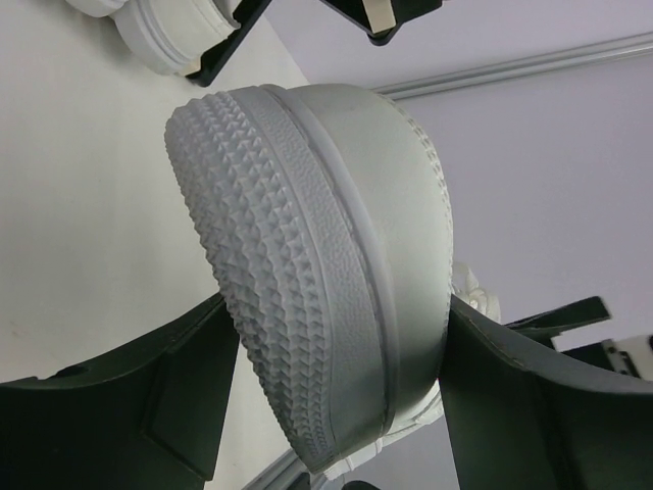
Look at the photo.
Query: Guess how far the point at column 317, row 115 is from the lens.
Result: approximately 9.2 centimeters
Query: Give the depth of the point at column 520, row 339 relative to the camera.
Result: approximately 9.4 centimeters
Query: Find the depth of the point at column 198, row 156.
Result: approximately 8.5 centimeters
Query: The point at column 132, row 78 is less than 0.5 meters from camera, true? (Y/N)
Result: Y
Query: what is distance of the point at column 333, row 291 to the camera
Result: approximately 8.3 centimeters
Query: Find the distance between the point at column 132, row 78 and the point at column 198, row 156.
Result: approximately 33.5 centimeters
